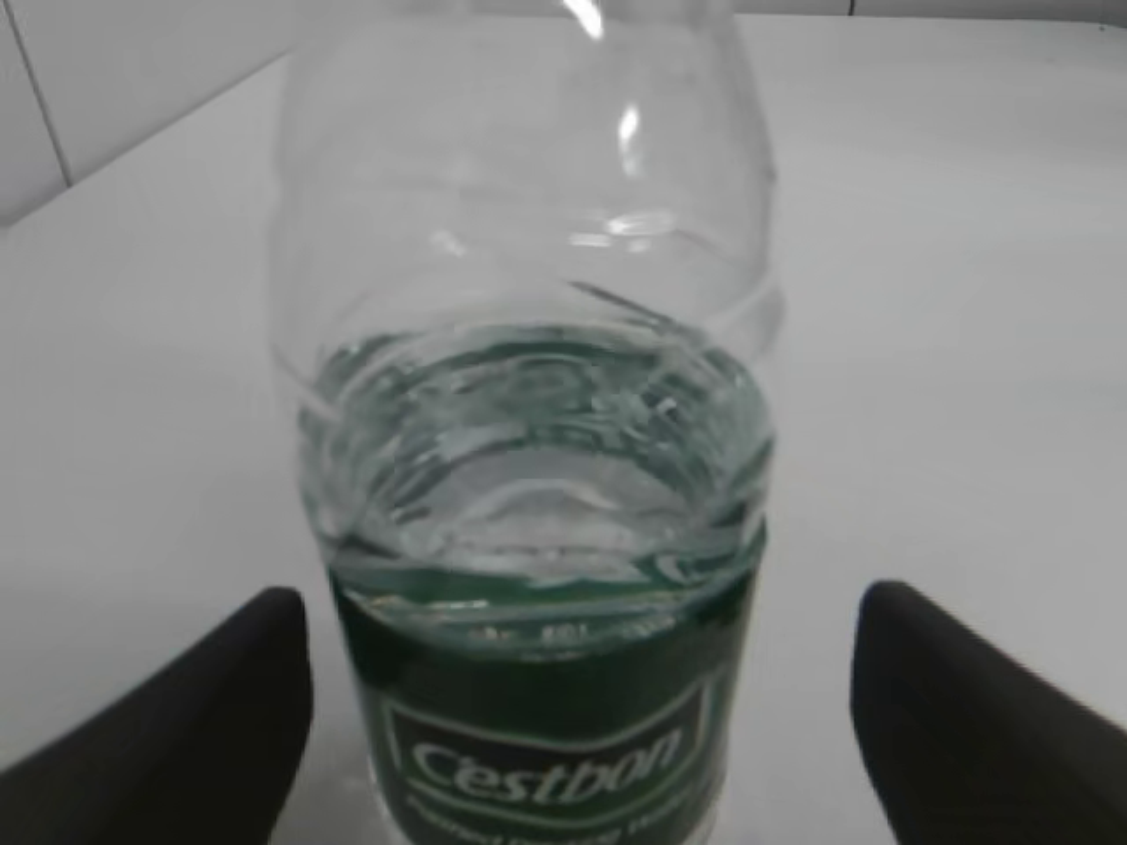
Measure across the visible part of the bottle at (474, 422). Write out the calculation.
True span ≈ 14.8 cm
Opposite edges: (293, 422), (772, 422)
Span in pixels = 772 - 293 = 479 px
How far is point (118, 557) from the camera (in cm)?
22.6
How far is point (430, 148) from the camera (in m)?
0.460
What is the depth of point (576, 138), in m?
0.469
